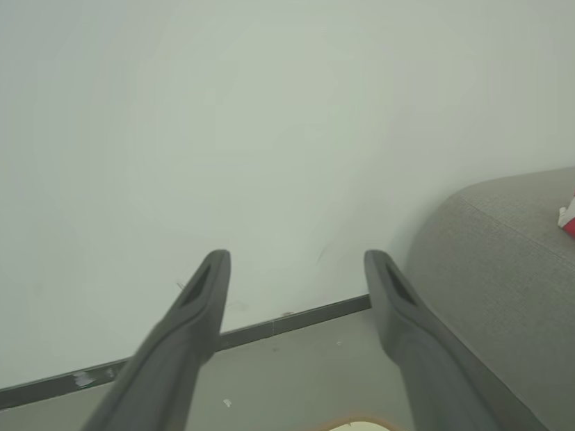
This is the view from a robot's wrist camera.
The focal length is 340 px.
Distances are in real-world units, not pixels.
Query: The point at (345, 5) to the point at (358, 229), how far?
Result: The distance separating the point at (345, 5) and the point at (358, 229) is roughly 14.8 inches.
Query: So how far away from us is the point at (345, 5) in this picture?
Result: Looking through the camera, the point at (345, 5) is about 16.4 inches away.
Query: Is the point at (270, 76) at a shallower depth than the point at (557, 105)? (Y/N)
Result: Y
